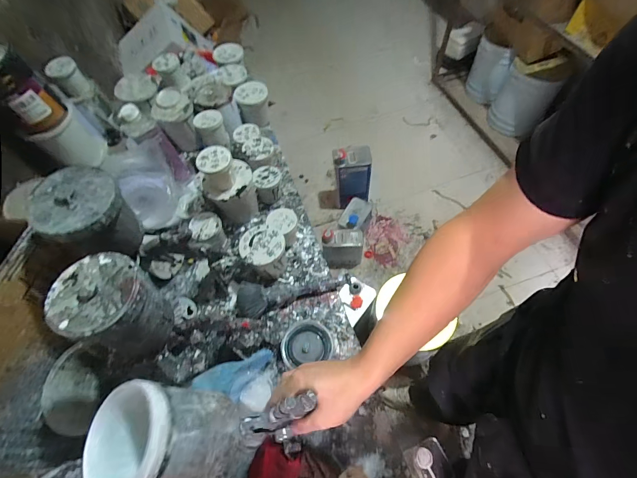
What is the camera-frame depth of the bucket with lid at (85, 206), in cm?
45.6
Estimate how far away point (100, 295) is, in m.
0.354
